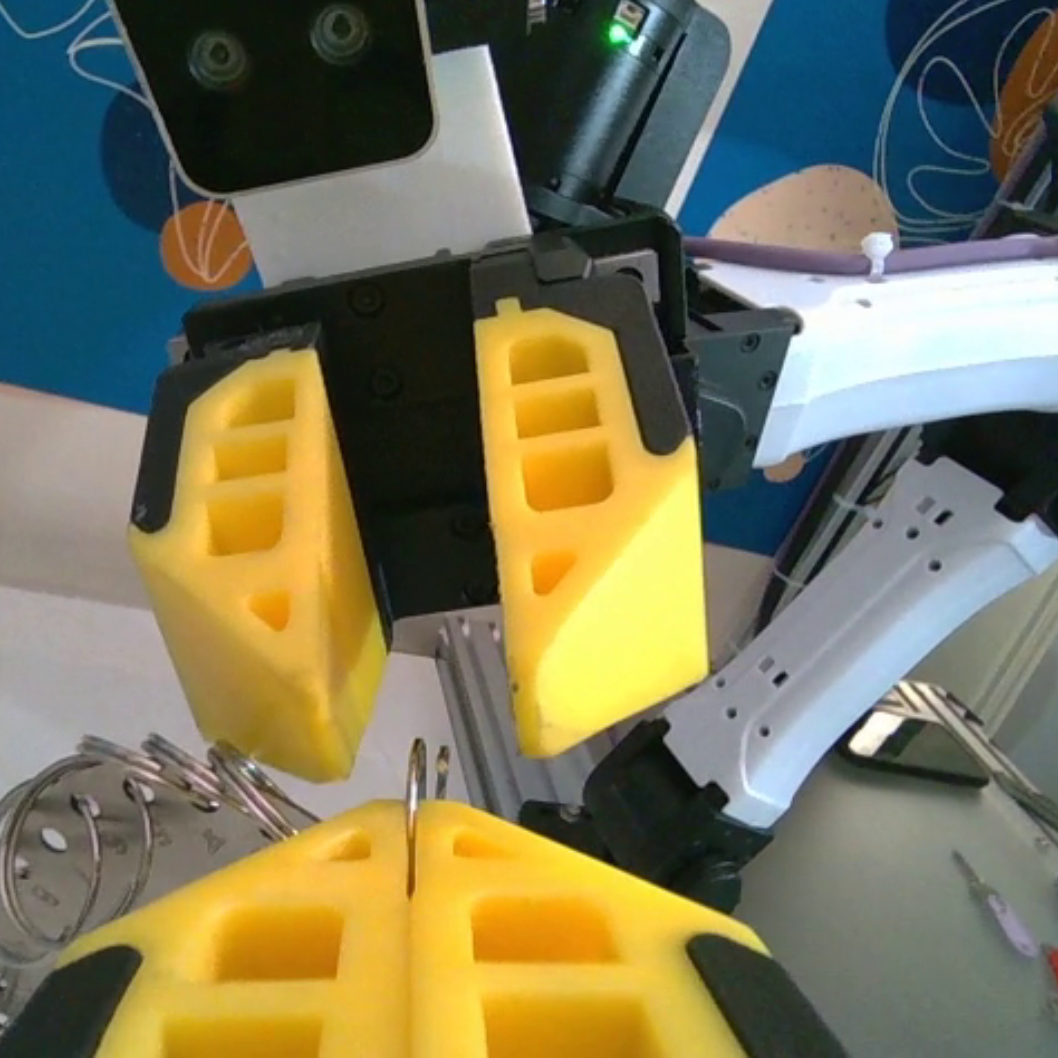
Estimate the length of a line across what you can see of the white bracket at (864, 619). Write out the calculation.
Physical span ≈ 18.7 cm
Edges: (693, 778), (998, 497)
Span in the image = √((998 − 693)² + (778 − 497)²) = 415 px
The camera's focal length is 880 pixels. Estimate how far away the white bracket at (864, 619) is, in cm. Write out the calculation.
Distance from the camera = focal length × physical span ÷ span in the image = 880 × 18.7 ÷ 415 = 39.7 cm
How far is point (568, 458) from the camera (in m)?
0.11
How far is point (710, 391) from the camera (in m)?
0.25
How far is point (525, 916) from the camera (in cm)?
7.2
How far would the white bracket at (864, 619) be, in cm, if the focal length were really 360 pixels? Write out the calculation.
Distance from the camera = focal length × physical span ÷ span in the image = 360 × 18.7 ÷ 415 = 16.2 cm
